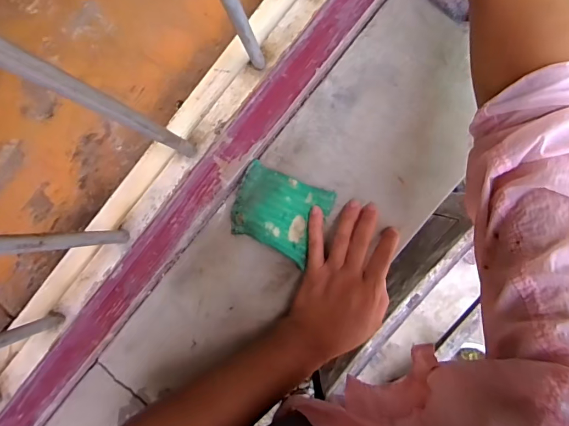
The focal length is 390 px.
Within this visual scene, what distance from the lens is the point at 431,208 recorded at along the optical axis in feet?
1.365

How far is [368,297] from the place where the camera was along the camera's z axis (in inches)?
15.02

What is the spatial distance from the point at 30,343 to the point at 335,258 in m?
0.345

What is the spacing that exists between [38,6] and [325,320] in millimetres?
538

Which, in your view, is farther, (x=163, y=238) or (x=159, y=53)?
(x=159, y=53)

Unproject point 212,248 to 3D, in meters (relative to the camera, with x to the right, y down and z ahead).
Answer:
(-0.080, 0.040, 0.439)

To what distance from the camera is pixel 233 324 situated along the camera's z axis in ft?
1.417

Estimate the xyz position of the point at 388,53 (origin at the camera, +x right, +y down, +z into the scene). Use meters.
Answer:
(0.111, -0.170, 0.417)

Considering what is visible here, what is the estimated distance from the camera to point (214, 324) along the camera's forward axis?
0.438m

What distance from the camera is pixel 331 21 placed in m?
0.404

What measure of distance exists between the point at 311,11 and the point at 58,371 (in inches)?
18.69

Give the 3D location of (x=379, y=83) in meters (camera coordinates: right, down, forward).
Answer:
(0.102, -0.138, 0.418)

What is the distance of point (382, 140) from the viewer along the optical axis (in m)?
0.421

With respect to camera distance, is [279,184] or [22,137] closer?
[279,184]

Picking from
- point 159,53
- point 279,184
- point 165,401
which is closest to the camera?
point 165,401

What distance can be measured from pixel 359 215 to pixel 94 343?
1.055 ft

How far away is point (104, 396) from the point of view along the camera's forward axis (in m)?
0.451

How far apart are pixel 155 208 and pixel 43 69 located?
23.7 cm

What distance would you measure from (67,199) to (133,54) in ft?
0.680

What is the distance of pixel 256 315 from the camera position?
1.403ft

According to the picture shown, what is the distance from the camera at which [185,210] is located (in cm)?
42.0

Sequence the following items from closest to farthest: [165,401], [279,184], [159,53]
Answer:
[165,401] < [279,184] < [159,53]

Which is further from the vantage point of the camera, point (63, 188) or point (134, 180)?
point (63, 188)
